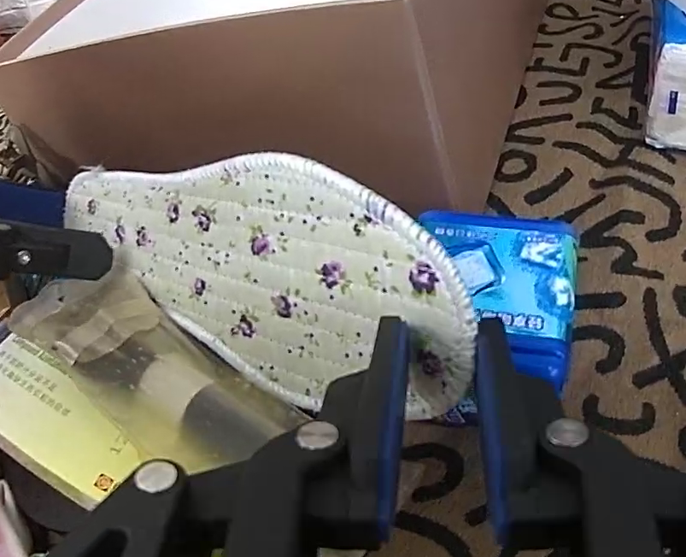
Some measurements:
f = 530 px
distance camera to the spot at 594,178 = 0.22 meters
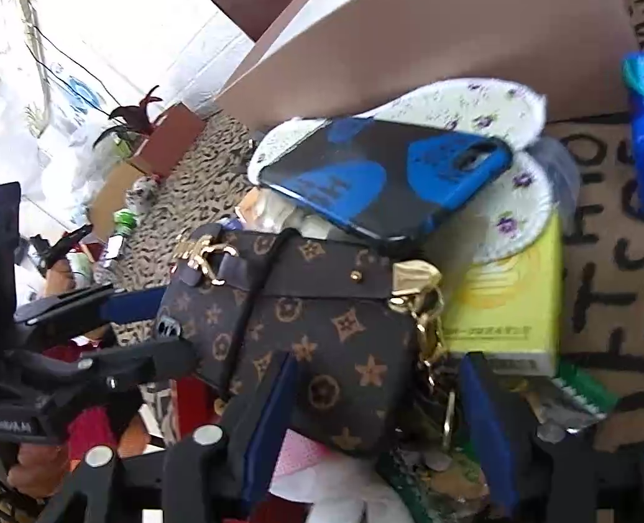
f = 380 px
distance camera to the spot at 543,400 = 0.11 meters
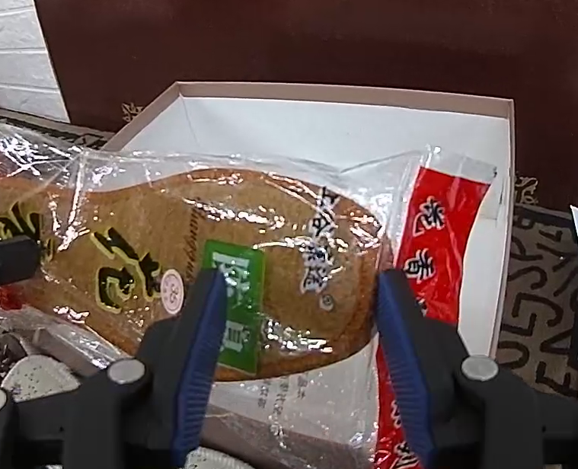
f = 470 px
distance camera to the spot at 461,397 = 0.08 meters
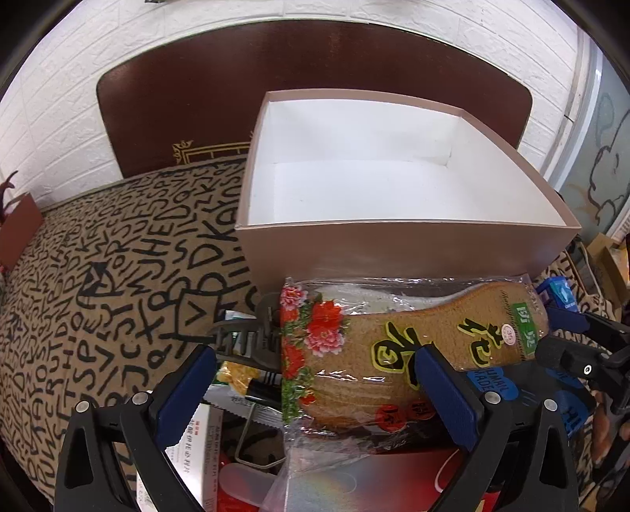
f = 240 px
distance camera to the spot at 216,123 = 0.33 meters
